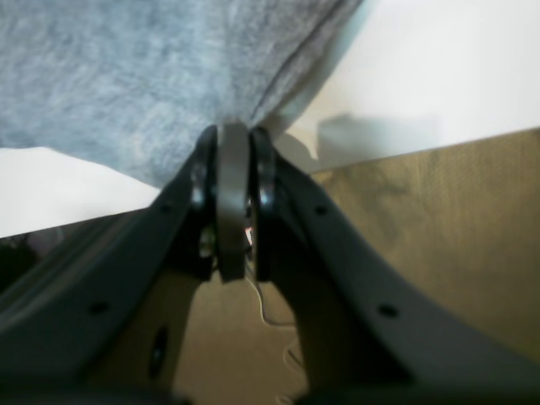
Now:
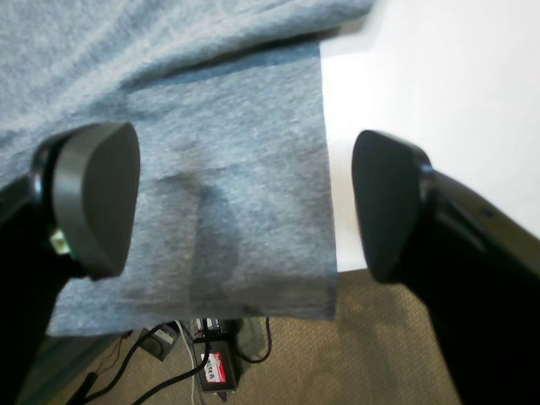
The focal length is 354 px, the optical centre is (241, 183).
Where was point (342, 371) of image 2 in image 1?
[383, 235]
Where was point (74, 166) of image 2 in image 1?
moved
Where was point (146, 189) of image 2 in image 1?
[219, 42]
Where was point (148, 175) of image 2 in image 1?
[221, 17]
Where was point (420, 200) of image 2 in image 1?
on the gripper
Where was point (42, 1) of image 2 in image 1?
out of view
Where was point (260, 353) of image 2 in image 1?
hidden
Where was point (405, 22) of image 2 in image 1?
out of view
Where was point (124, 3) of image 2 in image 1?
out of view
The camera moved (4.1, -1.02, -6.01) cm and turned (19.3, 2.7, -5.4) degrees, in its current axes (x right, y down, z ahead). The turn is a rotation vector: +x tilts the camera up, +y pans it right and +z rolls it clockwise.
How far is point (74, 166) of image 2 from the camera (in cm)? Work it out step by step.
In image 1: it moved, so can't triangulate
Estimated depth: about 7.2 cm
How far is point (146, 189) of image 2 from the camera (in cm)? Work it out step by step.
In image 1: (219, 42)
Lens distortion: small
Without the rotation = (219, 42) rotated by (-19.3, -2.7, 5.4) degrees = (211, 166)
Disparity in x = 211 - 146 = 65 px
Pixels from centre = 211 - 241 = -30 px
Depth = (focal length * move right - pixels from centre * move ahead) / disparity = (354 * 4.1 - (-30) * (-6.01)) / 65 = (1451.4 - 180.3) / 65 = 1271.1 / 65 = 19.6 cm
